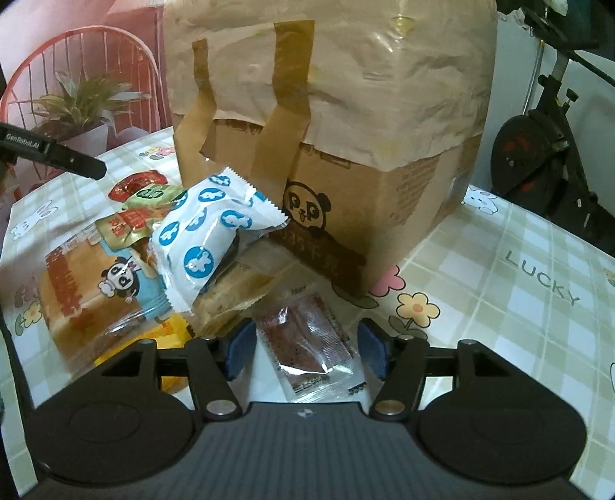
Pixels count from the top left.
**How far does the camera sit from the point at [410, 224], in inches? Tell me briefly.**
The camera is separated from the point at [410, 224] by 7.2 in.

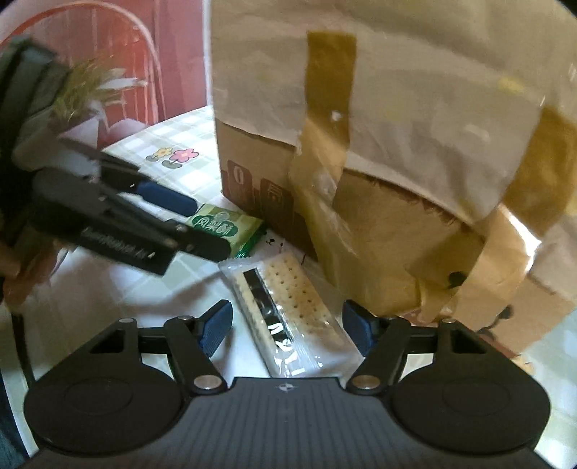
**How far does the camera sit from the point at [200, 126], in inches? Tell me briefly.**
The camera is separated from the point at [200, 126] by 16.4 in.

